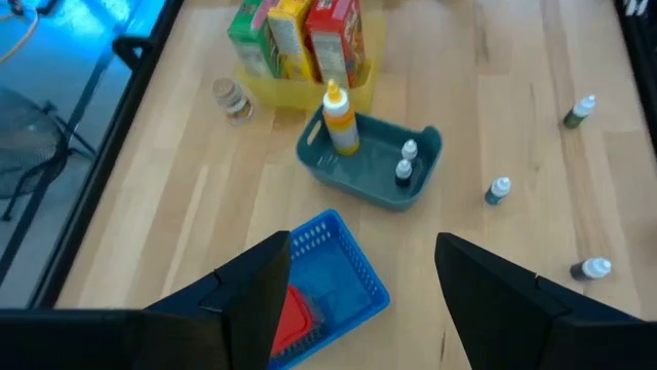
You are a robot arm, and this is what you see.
What's the length of the vector from the red packet @ [290, 321] to the yellow-capped bottle @ [341, 119]? Answer in cm.
=> 21.6
What's the actual width across the yellow-capped bottle? Answer in cm.
=> 3.6
hey which is further back, the yellow-capped bottle or the red packet
=> yellow-capped bottle
